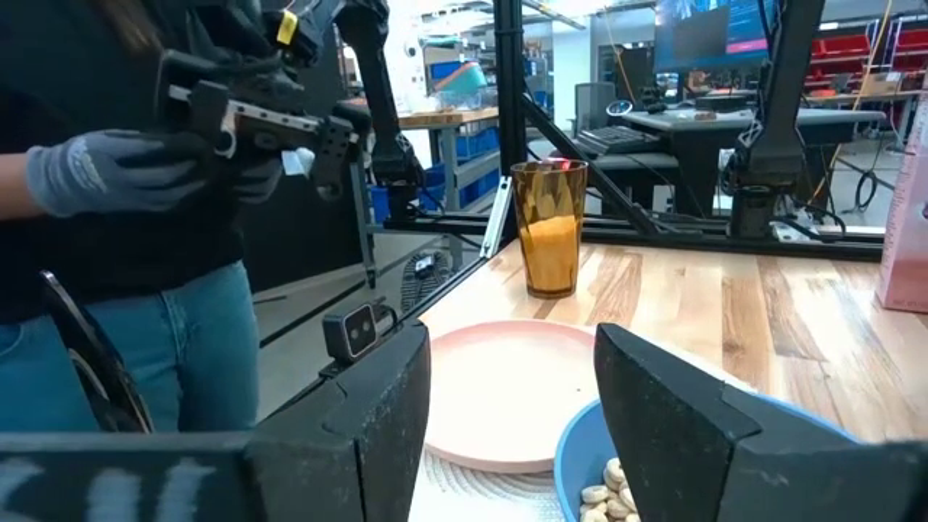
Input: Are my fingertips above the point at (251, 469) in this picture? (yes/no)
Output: Yes.
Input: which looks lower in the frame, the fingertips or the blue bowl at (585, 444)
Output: The blue bowl at (585, 444).
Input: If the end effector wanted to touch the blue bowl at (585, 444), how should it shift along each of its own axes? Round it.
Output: 0.06 metres to the right, 0.14 metres down, 0.13 metres forward.
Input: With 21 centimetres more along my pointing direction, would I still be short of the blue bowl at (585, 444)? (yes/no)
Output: no
